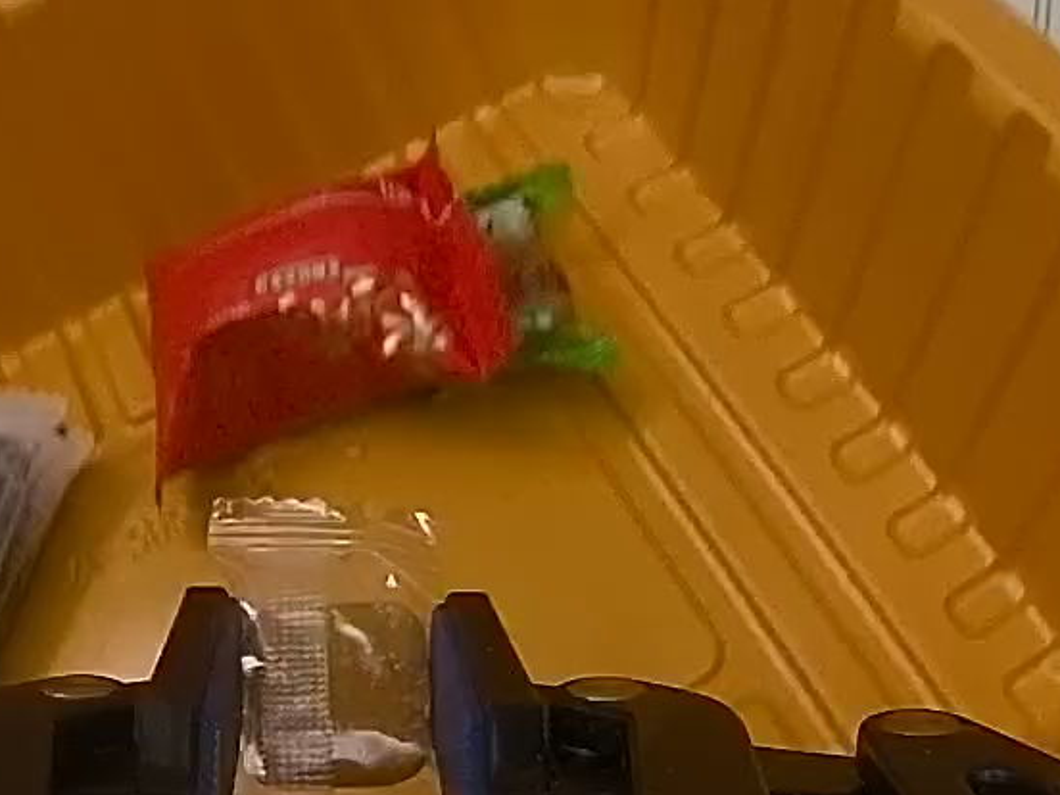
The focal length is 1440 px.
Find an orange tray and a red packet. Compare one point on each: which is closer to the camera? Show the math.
Orange tray: pixel (964, 413), depth ~ 20.1 cm
Red packet: pixel (365, 292), depth ~ 22.5 cm
Compare the depths: 20.1 < 22.5
Closer to the camera: orange tray
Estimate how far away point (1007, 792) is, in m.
0.079
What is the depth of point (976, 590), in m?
0.199
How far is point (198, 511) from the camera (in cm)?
24.1
